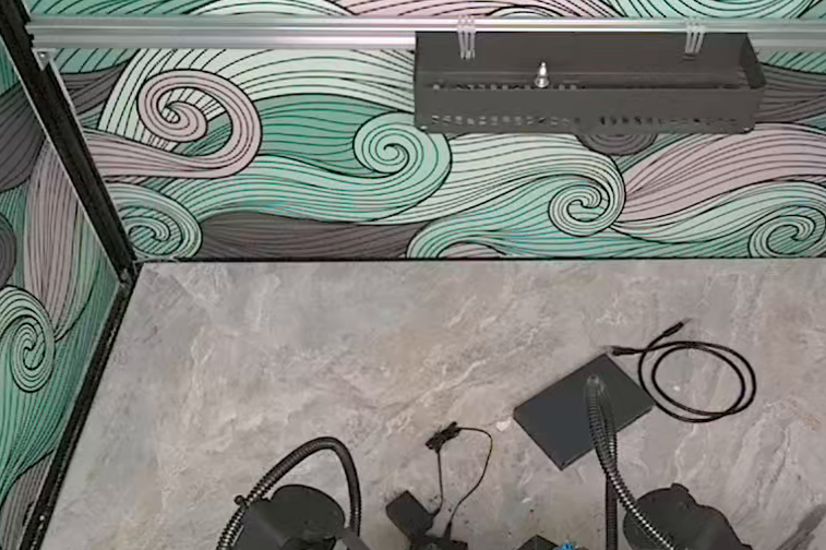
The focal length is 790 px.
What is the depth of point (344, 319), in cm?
118.8
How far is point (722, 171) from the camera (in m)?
1.170
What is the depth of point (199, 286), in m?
1.224
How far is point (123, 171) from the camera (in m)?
1.163
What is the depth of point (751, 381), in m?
1.101
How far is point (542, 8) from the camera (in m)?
0.981
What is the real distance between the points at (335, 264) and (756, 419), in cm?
66.7
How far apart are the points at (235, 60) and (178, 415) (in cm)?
47.3
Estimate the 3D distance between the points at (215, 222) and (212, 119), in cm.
18.1
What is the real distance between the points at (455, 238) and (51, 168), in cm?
58.0
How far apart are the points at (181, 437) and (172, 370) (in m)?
0.118
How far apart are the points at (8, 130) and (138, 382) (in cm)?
35.8
